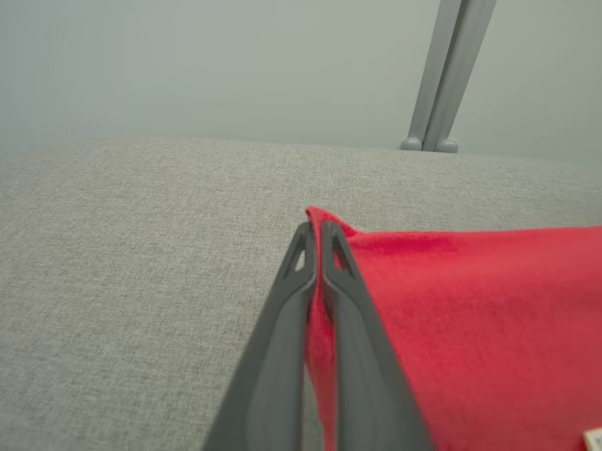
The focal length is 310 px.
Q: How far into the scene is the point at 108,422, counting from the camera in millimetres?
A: 121
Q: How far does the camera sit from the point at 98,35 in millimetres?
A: 479
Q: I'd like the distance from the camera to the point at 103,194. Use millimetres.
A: 227
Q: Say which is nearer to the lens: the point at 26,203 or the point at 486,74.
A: point at 26,203
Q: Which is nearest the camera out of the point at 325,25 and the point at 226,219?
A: point at 226,219
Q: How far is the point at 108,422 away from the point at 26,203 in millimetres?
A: 187
